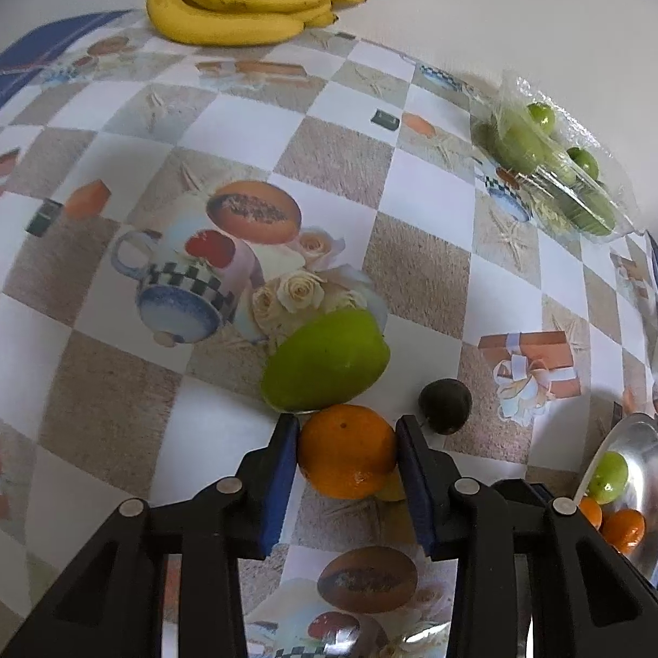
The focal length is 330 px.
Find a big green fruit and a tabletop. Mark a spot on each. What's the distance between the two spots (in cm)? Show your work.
Big green fruit: at (326, 360), depth ≈ 12.4 cm
Tabletop: at (83, 376), depth ≈ 12.1 cm
Difference in the image plane ≈ 11.6 cm
Depth difference = 12.4 - 12.1 = 0.3 cm
Straight-line distance = √(difference in the image plane² + depth difference²) = √(11.6² + 0.3²) = 11.6 cm
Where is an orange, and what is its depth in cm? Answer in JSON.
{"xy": [347, 451], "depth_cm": 10.6}
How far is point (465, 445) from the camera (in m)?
0.17
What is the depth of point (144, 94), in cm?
16.6
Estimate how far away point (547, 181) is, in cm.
23.2
